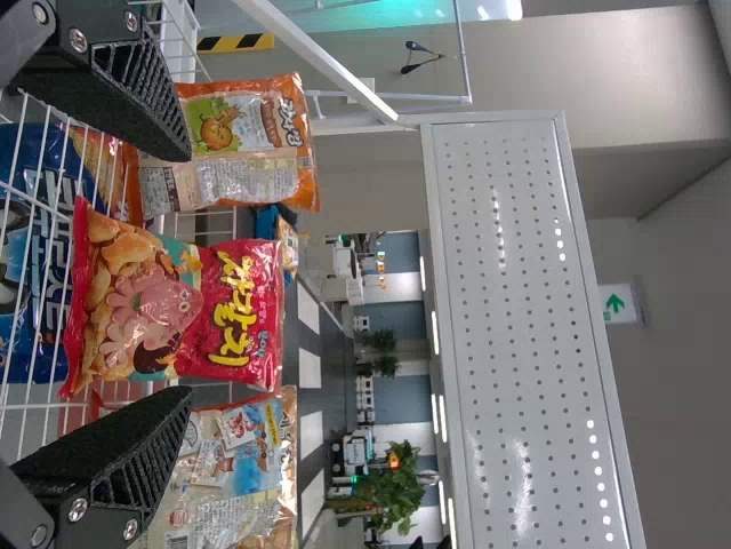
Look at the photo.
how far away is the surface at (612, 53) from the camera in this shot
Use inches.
73.5in
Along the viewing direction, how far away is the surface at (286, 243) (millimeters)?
1657mm
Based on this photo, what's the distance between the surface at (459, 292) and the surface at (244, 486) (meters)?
0.305m
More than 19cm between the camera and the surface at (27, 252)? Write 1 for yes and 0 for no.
1
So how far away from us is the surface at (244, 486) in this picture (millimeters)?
427mm
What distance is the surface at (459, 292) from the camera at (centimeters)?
52.7cm
